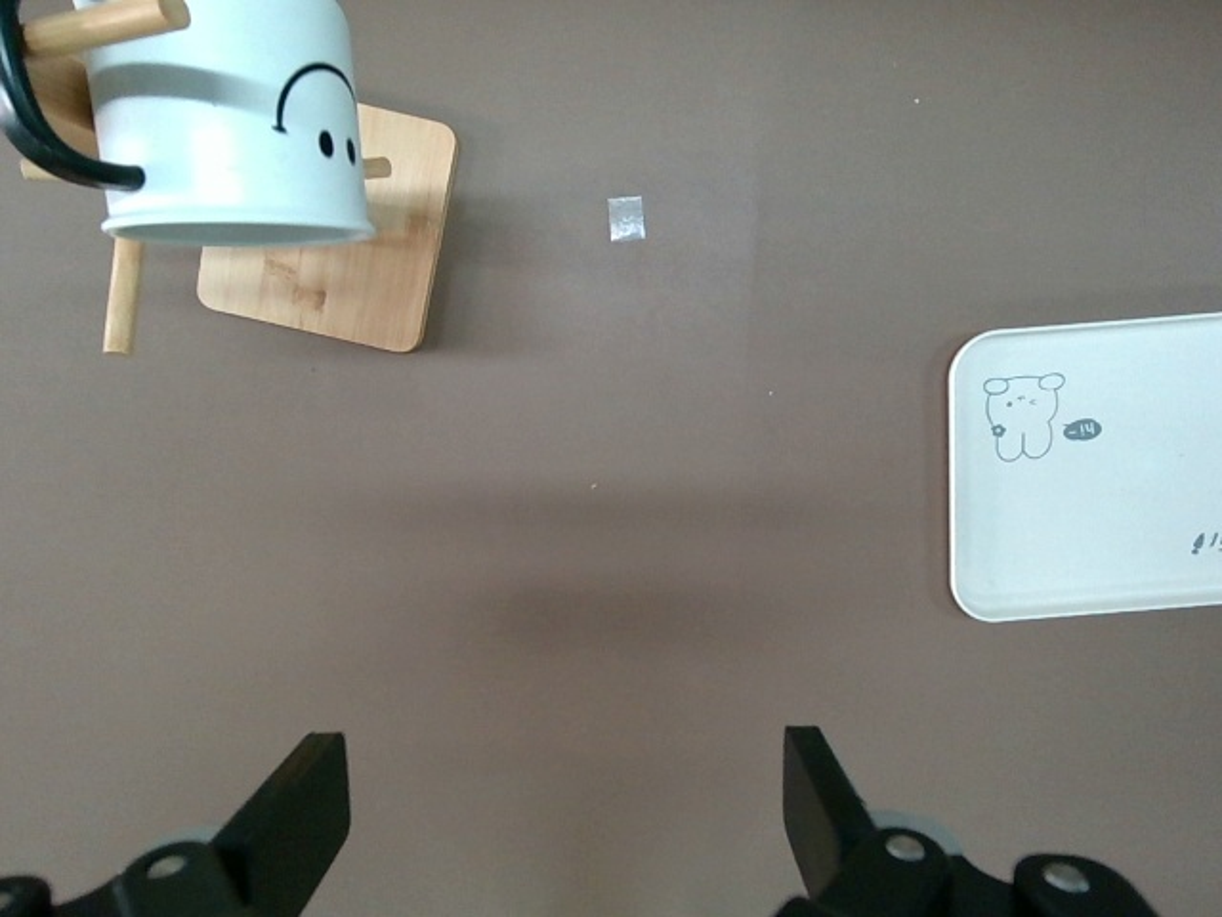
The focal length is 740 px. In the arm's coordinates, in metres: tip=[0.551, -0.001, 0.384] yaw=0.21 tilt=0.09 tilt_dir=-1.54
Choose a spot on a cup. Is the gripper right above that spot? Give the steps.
Cup: at (222, 132)
Where the gripper would land: (611, 457)
Error right in the image: about -0.117 m
Error up in the image: about 0.157 m
Image right, in the arm's axes = (cos(yaw), sin(yaw)) = (cos(0.21), sin(0.21)) = (0.978, 0.208)
Image up, in the arm's axes = (-sin(yaw), cos(yaw)) = (-0.208, 0.978)
Move = error right * image right + error up * image up = -0.117 * (0.978, 0.208) + 0.157 * (-0.208, 0.978) = (-0.147, 0.129) m
New position = tip + move = (0.551, -0.001) + (-0.147, 0.129) = (0.404, 0.128) m
Length of the move = sqrt((-0.147)^2 + 0.129^2) = 0.196 m
Lined up (within 0.02 m)? 0.196 >= 0.02, so no
